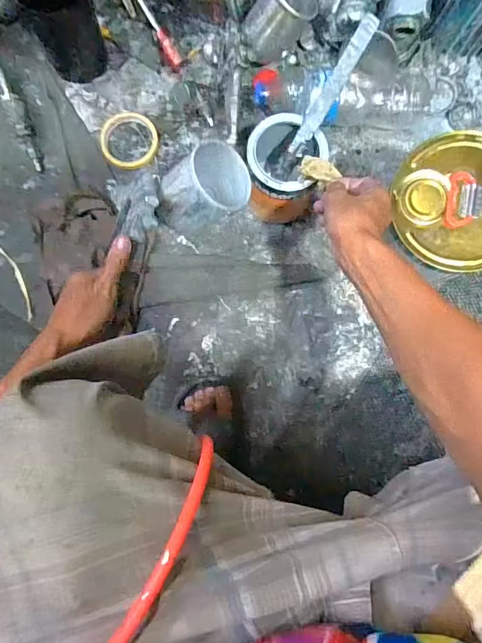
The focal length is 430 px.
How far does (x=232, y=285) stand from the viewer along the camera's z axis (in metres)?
0.715

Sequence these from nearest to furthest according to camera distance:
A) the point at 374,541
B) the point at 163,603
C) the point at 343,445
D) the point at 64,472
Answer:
the point at 64,472
the point at 163,603
the point at 374,541
the point at 343,445

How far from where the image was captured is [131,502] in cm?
25.5

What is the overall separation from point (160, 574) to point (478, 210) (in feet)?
1.629

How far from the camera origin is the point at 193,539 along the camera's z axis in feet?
0.904

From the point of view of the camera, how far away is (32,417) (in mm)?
246

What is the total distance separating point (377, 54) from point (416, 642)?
807 millimetres

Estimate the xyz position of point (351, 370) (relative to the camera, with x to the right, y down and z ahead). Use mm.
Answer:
(179, 80, 704)

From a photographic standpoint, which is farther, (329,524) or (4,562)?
(329,524)

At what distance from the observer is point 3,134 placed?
727mm

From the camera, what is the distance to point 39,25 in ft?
2.256

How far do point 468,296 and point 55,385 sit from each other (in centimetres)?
65.4

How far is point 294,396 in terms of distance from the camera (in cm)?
70.8

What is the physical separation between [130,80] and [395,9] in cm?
42.4

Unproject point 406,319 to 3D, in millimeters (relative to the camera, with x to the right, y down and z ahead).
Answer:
(141, -2, 370)

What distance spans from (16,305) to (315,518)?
0.607 m

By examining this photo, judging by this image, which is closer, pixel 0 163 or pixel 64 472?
pixel 64 472

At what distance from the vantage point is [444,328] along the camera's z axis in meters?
0.341

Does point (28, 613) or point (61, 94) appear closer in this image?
point (28, 613)

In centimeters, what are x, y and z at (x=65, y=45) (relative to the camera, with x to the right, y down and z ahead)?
(-28.3, -44.5, 70.1)

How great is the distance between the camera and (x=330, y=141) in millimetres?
720

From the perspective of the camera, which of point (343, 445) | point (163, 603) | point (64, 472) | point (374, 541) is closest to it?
point (64, 472)

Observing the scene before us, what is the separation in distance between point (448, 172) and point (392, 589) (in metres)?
0.443
